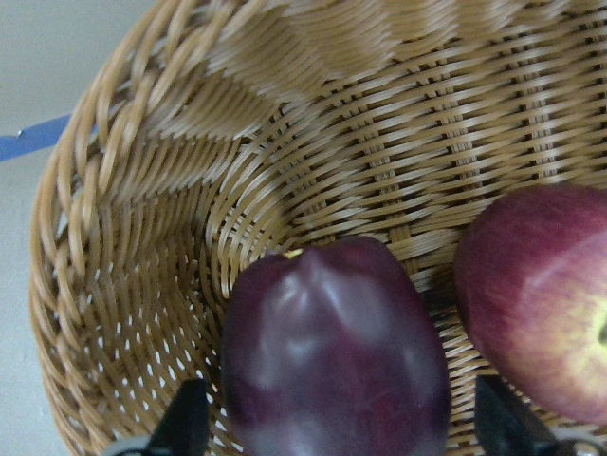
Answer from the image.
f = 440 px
Input: Given point column 82, row 296 and point column 242, row 258, return the one closer to the camera. Reply in plain English.
Output: Point column 82, row 296 is closer.
Input: Point column 40, row 384 vs point column 391, row 57: is the first one farther from the camera? Yes or no?
Output: yes
Input: closer one? point column 116, row 237 / point column 336, row 193
Reply in plain English.
Output: The nearer one is point column 116, row 237.
Input: Can you tell how far point column 133, row 298 is from the camera? Give it in cm. Reply in plain English.
Output: Point column 133, row 298 sits about 15.8 centimeters away.
Input: So how far is point column 391, row 57 from point column 116, row 237? Give it in cm. Reply in plain English.
Output: My estimate is 11.9 centimeters.
